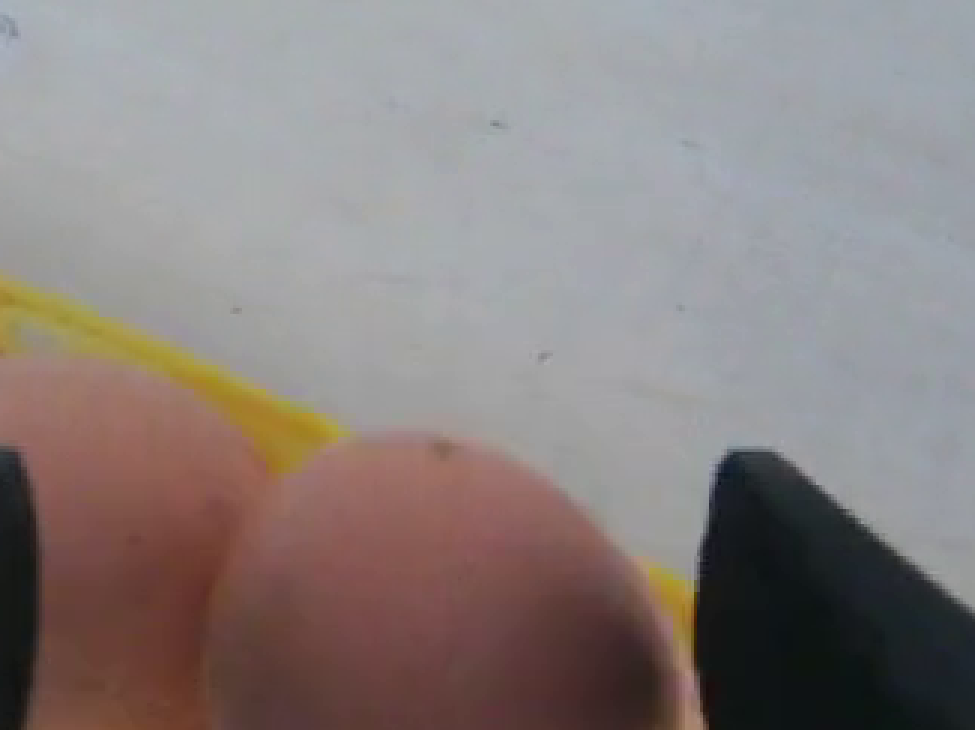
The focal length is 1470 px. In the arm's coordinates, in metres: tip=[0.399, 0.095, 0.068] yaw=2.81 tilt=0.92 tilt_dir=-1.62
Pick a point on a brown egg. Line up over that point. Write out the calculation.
Brown egg: pixel (447, 704)
Spot straight below the gripper: (375, 551)
Gap right in the picture ≈ 0.007 m
Gap up in the picture ≈ -0.012 m
Picture right, in the arm's axes = (cos(yaw), sin(yaw)) = (cos(2.81), sin(2.81)) = (-0.946, 0.326)
Picture up, in the arm's axes = (-sin(yaw), cos(yaw)) = (-0.326, -0.946)
Move = gap right × picture right + gap up × picture up = 0.007 × (-0.946, 0.326) + (-0.012) × (-0.326, -0.946) = (-0.003, 0.014) m
New position = tip + move = (0.399, 0.095) + (-0.003, 0.014) = (0.396, 0.109) m
Distance to move = √((-0.003)² + 0.014²) = 0.014 m
Already lined up (within 0.02 m)? 0.014 < 0.02, so yes
